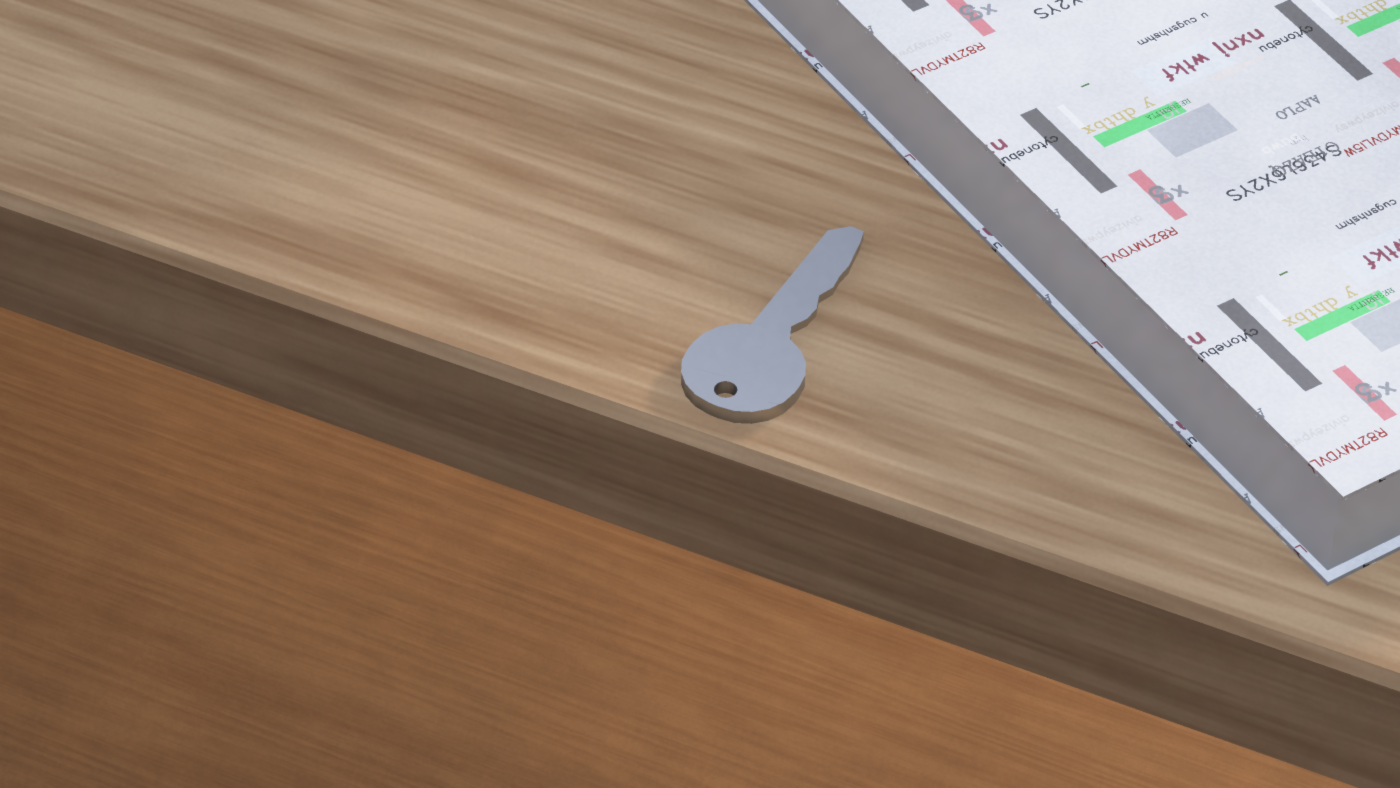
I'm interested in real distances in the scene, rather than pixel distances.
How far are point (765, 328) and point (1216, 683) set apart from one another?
0.328 feet

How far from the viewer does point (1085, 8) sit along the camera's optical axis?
0.812 meters

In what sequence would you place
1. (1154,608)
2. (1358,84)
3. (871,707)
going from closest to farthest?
(1154,608) → (1358,84) → (871,707)

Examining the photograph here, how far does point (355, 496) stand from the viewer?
180.8cm

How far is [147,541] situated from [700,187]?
3.311 feet

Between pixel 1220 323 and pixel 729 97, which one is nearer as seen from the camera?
pixel 1220 323

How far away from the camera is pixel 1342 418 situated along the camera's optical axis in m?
0.740

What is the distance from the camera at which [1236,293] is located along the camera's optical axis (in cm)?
76.0

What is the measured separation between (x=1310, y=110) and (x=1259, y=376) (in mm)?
68

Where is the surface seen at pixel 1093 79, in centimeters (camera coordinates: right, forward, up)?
(7.0, 79.8, 5.6)

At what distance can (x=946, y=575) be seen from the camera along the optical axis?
758 mm

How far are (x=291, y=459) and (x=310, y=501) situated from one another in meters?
0.025

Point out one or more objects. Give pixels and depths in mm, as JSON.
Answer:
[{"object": "key", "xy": [766, 343], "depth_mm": 776}]

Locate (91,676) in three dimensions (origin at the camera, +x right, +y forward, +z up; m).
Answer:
(-0.234, 1.738, -0.109)

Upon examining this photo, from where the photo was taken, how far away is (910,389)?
0.773m

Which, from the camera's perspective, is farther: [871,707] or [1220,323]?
[871,707]

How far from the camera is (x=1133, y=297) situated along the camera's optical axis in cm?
76.4

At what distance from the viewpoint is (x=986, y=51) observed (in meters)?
0.803
